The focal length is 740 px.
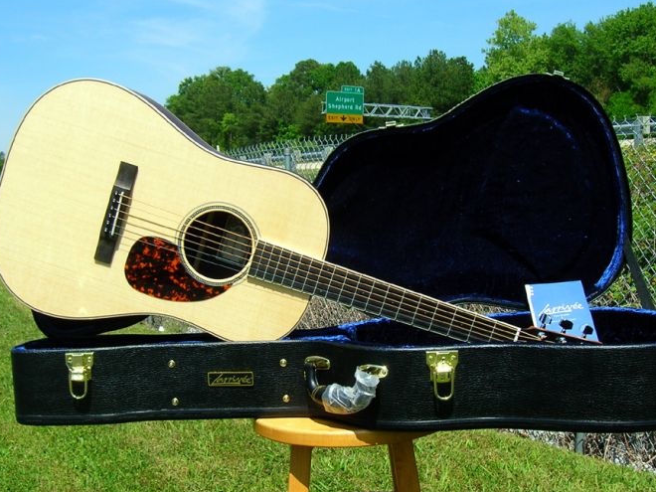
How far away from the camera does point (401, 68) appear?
7232 cm

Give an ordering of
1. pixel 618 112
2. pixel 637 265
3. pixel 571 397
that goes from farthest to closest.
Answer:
pixel 618 112 > pixel 637 265 > pixel 571 397

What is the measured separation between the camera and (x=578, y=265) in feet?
7.80

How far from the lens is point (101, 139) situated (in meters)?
1.82

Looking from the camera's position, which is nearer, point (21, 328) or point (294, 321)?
point (294, 321)

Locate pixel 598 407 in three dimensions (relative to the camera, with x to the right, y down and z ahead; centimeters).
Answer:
(63, 37, 170)

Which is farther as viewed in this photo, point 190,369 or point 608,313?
point 608,313

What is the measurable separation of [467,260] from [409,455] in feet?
2.48

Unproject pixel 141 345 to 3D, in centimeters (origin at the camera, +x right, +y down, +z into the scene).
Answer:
(-46, 25, 186)

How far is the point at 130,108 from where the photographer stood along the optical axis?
1832mm

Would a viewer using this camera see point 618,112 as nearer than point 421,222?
No

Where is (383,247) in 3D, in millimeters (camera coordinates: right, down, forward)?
(180, 7, 2414)

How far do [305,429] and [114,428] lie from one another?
105 inches

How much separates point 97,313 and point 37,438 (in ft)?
8.27

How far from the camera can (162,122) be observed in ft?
6.07

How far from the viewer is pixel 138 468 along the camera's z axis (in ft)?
11.7

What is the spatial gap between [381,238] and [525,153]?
530mm

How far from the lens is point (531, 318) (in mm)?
2331

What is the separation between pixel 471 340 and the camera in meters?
2.04

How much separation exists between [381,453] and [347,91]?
92.6 feet

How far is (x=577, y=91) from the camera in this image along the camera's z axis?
2.20 metres

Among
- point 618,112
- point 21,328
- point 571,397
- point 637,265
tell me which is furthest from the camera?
point 618,112

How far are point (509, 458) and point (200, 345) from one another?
2.15m
